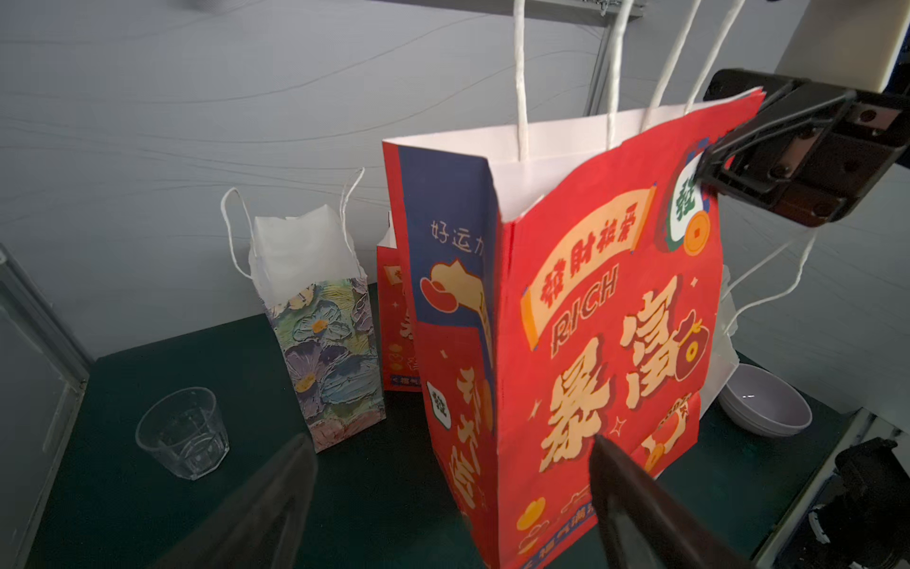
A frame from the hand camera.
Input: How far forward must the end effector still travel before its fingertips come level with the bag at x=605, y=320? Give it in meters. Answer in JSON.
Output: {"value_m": 0.074}
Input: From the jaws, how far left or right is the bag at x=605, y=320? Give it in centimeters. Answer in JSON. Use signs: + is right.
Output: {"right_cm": 8.0}
